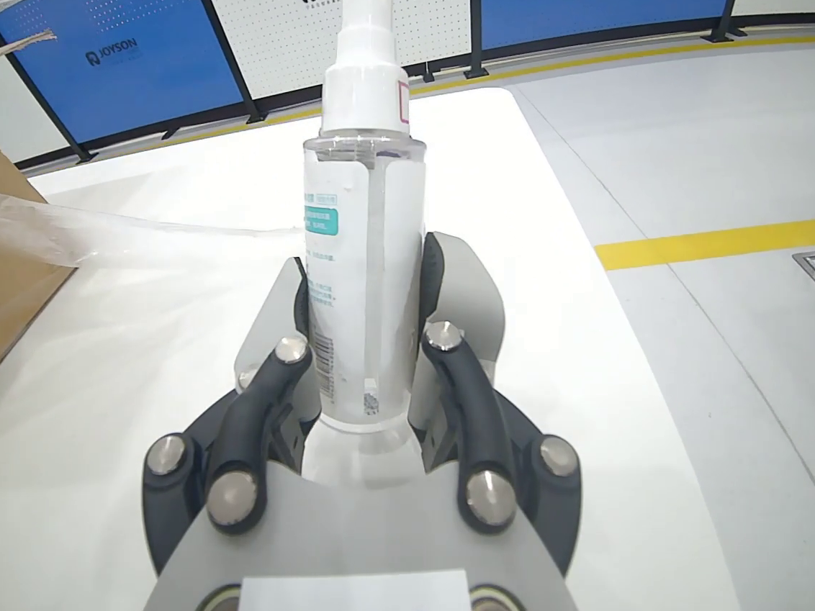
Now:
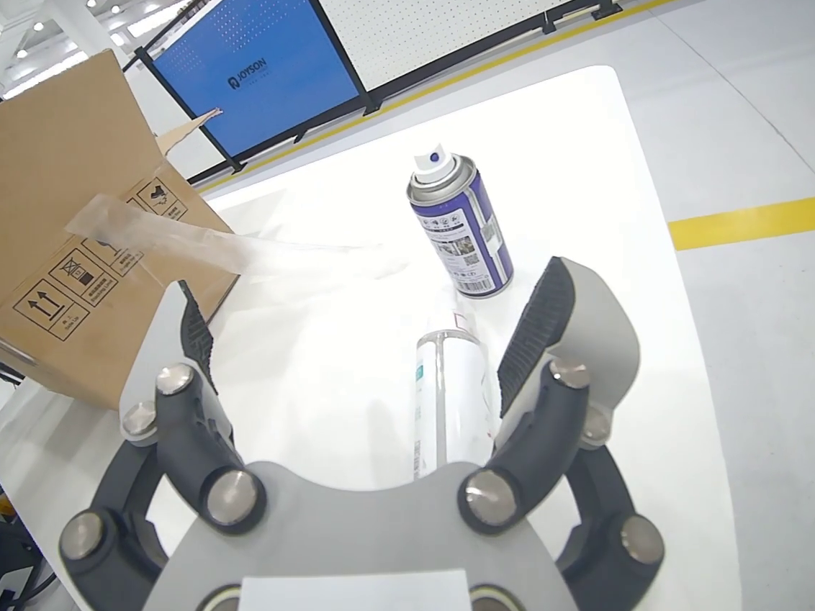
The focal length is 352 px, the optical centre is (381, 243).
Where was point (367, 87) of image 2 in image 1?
[253, 95]
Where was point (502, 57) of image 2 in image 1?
hidden
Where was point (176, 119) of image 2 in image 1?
[4, 93]
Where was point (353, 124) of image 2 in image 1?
[233, 130]
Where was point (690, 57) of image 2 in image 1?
[540, 119]
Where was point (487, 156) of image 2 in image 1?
hidden
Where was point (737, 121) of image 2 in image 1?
[574, 173]
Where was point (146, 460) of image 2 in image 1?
on the gripper
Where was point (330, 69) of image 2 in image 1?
[211, 69]
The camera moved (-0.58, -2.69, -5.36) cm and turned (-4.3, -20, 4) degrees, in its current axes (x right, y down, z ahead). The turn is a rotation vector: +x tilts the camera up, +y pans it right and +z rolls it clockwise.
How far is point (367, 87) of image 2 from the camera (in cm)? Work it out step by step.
Match in image 1: (253, 95)
Lens distortion: small
With the camera's turn undone = (253, 95) rotated by (4.3, 20, -4) degrees = (369, 79)
Shift in y = 79 - 87 = -8 px, too small to triangulate
Depth: about 245.1 cm
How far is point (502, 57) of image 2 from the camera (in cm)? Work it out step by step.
Match in image 1: hidden, so can't triangulate
Depth: about 208.8 cm
